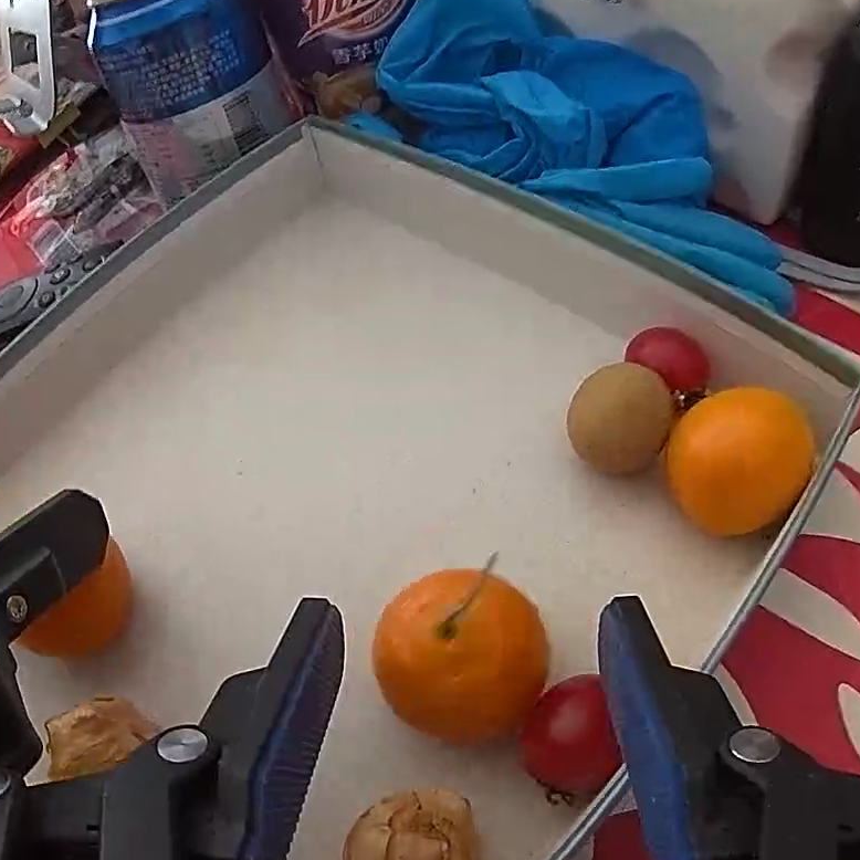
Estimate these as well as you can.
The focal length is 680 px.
At what distance from the camera does the brown kiwi-like fruit appear? [centimeters] A rough figure will do. 15 centimeters
Quick one: is the brown kiwi-like fruit under 4 centimeters wide? yes
